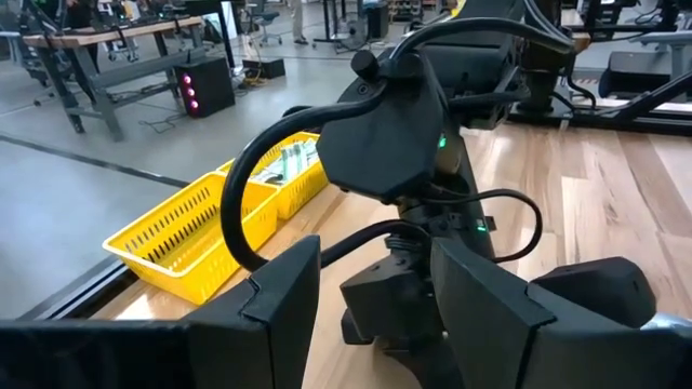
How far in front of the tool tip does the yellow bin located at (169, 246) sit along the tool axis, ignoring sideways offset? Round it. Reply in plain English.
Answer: About 26 cm, forward only.
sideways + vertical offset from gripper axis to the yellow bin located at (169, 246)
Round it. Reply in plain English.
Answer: It's 22 cm left and 13 cm down.
